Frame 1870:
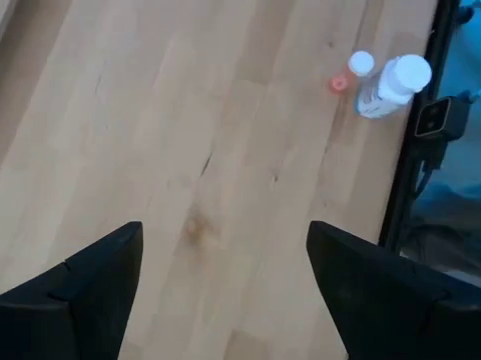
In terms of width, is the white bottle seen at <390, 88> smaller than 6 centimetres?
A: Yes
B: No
A
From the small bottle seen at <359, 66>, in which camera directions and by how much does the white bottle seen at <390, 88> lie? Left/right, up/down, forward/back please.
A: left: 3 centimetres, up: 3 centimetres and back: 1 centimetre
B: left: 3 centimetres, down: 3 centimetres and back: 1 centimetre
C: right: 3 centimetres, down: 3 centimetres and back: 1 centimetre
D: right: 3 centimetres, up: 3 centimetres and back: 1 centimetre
C
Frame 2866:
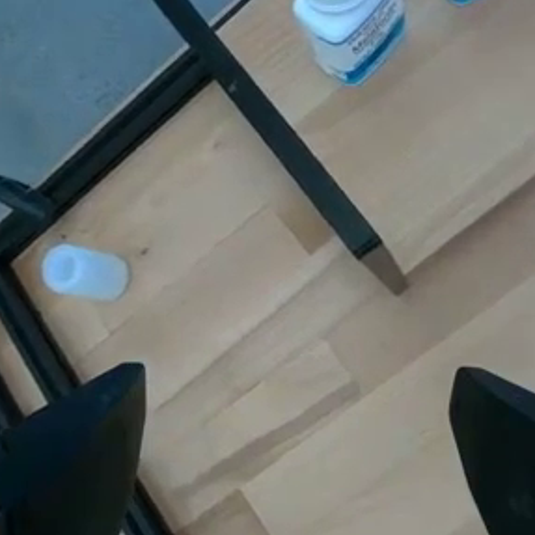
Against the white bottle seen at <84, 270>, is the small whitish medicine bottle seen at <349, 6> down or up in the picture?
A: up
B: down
A
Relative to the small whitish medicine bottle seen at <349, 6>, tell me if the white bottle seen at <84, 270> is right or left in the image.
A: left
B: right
A
